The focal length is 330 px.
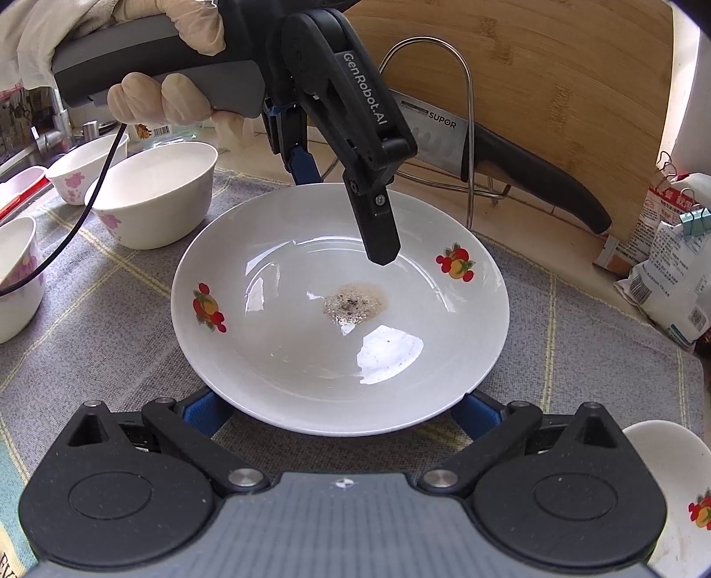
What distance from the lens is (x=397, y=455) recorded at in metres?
0.14

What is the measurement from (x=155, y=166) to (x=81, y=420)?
0.25 meters

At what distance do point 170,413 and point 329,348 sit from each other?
0.10 meters

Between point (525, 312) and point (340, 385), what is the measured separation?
0.14m

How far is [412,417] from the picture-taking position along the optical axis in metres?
0.11

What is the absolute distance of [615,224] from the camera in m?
0.19

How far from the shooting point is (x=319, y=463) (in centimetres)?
13.4

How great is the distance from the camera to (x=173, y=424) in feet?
0.24

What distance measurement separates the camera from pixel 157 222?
7.62 inches

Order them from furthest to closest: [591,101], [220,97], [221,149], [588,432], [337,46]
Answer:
[221,149], [591,101], [220,97], [337,46], [588,432]

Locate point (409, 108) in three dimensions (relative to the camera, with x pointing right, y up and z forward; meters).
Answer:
(0.050, 0.152, 0.222)

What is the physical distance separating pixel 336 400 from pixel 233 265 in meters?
0.10

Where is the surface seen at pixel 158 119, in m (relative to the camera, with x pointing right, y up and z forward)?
(-0.094, 0.093, 0.129)

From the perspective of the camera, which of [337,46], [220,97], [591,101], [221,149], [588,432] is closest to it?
[588,432]

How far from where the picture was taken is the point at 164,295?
19.4 cm

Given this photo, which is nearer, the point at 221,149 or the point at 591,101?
the point at 591,101

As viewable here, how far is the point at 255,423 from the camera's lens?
0.14m

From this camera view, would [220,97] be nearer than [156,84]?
No

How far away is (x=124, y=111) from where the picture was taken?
11.5 centimetres

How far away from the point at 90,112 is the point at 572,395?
3.163 feet

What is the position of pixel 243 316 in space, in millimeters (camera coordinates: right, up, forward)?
(-57, -6, 179)

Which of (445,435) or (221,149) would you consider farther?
(221,149)

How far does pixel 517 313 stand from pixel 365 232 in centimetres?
12.2
